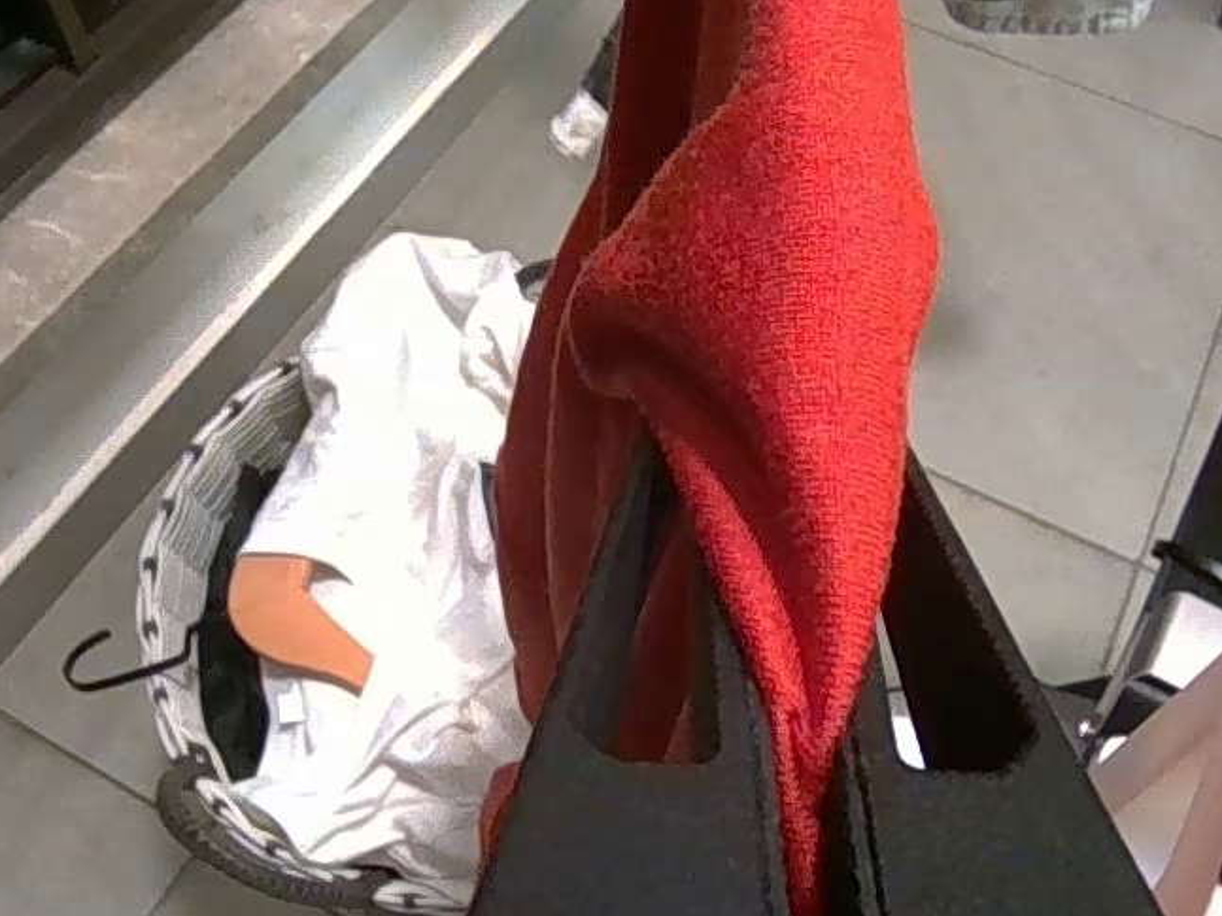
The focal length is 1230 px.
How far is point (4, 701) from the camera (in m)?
1.036
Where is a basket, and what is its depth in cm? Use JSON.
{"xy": [195, 508], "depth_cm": 78.3}
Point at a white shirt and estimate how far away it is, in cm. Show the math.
Location: (384, 508)
Opposite edges: (381, 864), (391, 237)
Apparent span = sqrt((391 - 381)**2 + (864 - 237)**2) = 627 px
Real span ~ 40.4 cm
Depth = focal length * real span / apparent span = 1230 * 40.4 / 627 = 79.3 cm
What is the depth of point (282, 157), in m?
1.130
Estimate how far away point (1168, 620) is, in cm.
61.1
